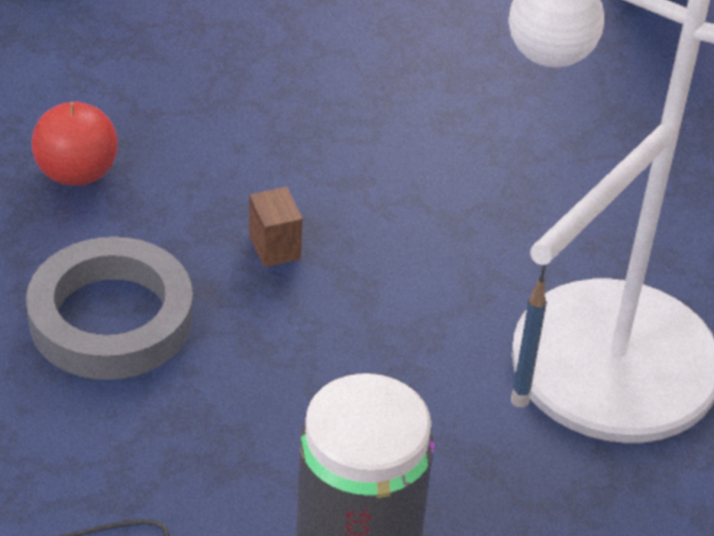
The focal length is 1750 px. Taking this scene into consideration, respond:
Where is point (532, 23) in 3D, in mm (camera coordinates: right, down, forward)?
(103, -144, 1033)

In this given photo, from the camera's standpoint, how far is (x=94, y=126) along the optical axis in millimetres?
1276

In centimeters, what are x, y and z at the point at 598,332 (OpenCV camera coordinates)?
(16.7, 4.4, 121.0)

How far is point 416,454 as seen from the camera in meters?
0.96

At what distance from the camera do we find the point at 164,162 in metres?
1.33

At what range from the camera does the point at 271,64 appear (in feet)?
4.66

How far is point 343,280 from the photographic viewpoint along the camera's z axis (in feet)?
4.11

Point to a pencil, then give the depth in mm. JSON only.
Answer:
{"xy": [529, 345], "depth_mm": 964}

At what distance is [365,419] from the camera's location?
3.198 ft

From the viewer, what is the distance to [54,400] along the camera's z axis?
3.809 feet

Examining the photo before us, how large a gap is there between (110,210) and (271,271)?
133 millimetres

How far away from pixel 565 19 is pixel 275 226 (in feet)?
0.97

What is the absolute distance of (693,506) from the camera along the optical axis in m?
1.12
